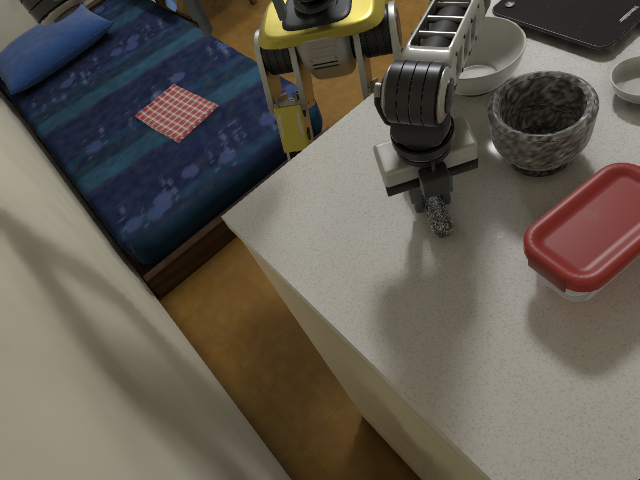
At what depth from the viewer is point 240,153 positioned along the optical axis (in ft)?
6.56

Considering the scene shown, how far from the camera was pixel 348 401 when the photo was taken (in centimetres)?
156.5

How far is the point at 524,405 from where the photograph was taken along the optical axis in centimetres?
56.2

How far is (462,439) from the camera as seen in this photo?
0.56 meters

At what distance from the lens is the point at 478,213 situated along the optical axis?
716 mm

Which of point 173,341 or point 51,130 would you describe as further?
point 51,130

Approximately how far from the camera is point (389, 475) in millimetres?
1418

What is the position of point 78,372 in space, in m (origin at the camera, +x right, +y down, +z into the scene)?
(-0.280, 0.154, 0.623)

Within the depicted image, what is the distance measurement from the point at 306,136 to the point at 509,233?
75.4 cm

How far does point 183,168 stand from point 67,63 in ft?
4.20

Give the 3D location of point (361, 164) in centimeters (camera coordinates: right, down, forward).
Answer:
(6.4, -11.6, 82.7)

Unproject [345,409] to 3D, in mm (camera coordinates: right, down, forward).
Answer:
(74, 490, 1554)

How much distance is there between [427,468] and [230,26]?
8.656 feet

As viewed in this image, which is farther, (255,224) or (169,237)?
(169,237)

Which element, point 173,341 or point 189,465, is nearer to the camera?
point 189,465

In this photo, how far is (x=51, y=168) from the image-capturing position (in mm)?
2257

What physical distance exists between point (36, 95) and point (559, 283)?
2.81 metres

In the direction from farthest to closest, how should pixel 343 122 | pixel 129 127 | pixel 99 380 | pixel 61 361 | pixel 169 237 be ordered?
pixel 129 127
pixel 169 237
pixel 343 122
pixel 99 380
pixel 61 361

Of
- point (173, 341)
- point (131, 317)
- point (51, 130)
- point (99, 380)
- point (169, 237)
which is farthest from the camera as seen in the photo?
point (51, 130)

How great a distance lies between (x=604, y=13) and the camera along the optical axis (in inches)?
33.18

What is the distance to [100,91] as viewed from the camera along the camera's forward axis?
2.54m

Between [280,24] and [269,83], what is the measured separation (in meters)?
0.15

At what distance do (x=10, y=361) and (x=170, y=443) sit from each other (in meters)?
0.31
